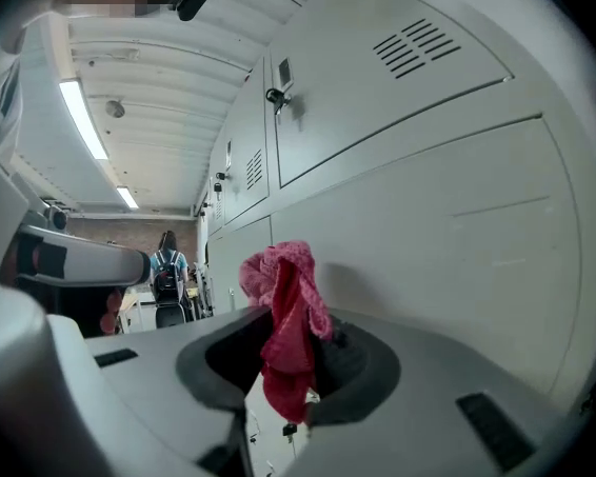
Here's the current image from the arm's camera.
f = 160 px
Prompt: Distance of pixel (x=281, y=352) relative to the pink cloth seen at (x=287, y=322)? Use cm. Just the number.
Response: 2.0

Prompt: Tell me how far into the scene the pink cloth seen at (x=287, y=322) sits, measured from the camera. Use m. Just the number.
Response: 0.092

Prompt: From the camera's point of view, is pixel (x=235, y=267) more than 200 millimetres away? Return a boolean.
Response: True

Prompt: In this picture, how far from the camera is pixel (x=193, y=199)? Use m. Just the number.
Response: 3.423

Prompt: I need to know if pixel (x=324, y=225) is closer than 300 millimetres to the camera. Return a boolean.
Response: True

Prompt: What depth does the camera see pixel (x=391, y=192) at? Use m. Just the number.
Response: 0.106

